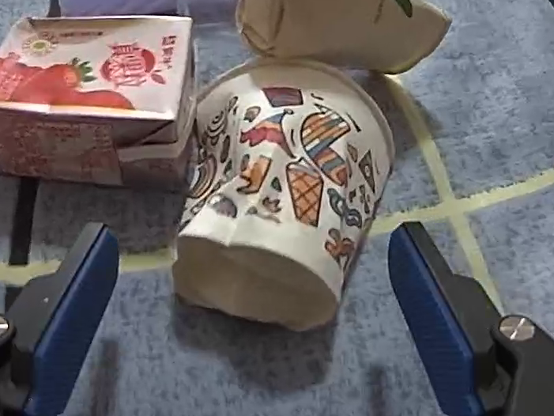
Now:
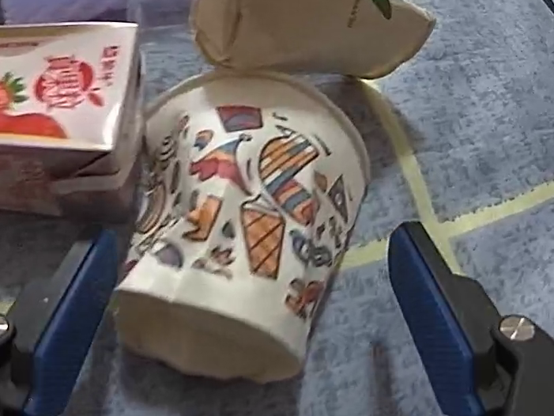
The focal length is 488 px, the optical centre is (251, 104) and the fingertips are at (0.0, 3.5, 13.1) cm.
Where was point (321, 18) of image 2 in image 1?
[351, 16]
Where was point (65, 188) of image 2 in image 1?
[129, 156]
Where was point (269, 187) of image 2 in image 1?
[310, 153]
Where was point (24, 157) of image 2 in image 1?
[95, 126]
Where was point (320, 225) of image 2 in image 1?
[352, 190]
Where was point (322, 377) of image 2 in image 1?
[352, 328]
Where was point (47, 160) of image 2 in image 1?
[115, 130]
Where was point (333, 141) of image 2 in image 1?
[363, 121]
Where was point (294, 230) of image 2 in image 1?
[331, 189]
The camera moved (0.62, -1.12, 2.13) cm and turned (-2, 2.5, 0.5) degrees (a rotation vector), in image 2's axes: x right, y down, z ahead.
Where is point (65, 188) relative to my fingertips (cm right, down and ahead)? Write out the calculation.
Match in image 1: (129, 156)
Lens distortion: large, but it mostly cancels out here
With the camera's turn undone = (129, 156) rotated by (2, -2.5, -0.5) degrees = (107, 141)
Shift in y = 141 − 188 = -47 px
Pixels from centre = 141 − 104 = 37 px
Depth = (focal length × move down − pixels from centre × move ahead) / shift = (488 × (-1.12) − 37 × 2.13) / (-47) = (-546.56 − 78.81) / (-47) = -625.37 / (-47) = 13.3 cm
Right of the camera ≈ -5.4 cm
Down from the camera ≈ 2.5 cm
Offset = (right, down, depth) − fingertips = (-5.4, 2.5, 13.3) − (0.0, 3.5, 13.1) = (-5.4, -1.0, 0.2) cm
Between the fingers? no
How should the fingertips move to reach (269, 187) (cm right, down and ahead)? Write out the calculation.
Match in image 1: (310, 153)
Lens distortion: small
With the camera's turn undone = (310, 153) rotated by (2, -2.5, -0.5) degrees = (289, 135)
Shift in y = 135 − 187 = -52 px
Pixels from centre = 135 − 104 = 31 px
Depth = (focal length × move down − pixels from centre × move ahead) / shift = (488 × (-1.12) − 31 × 2.13) / (-52) = (-546.56 − 66.03) / (-52) = -612.59 / (-52) = 11.8 cm
Right of the camera = (x − centre x) × depth / focal length = (269 − 251) × 11.8 / 488 = 0.4 cm
Down from the camera = (y − centre y) × depth / focal length = (187 − 104) × 11.8 / 488 = 2.0 cm
Offset = (right, down, depth) − fingertips = (0.4, 2.0, 11.8) − (0.0, 3.5, 13.1) = (0.4, -1.5, -1.3) cm
Between the fingers? maybe
